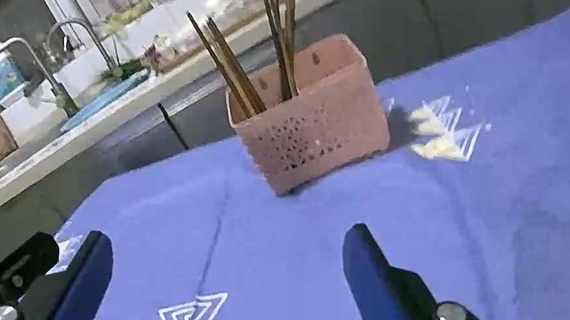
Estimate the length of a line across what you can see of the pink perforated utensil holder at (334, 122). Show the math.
Real span ≈ 15.7 cm
Edges: (243, 142), (374, 85)
Apparent span = √((374 − 243)² + (142 − 85)²) = 143 px
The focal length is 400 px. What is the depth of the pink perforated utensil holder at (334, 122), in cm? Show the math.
Distance = focal length × real span ÷ apparent span = 400 × 15.7 ÷ 143 = 43.9 cm
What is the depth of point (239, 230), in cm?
45.6
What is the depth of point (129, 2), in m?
1.508
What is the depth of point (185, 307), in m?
0.388
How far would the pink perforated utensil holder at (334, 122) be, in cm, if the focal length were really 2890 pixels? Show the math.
Distance = focal length × real span ÷ apparent span = 2890 × 15.7 ÷ 143 = 317.3 cm
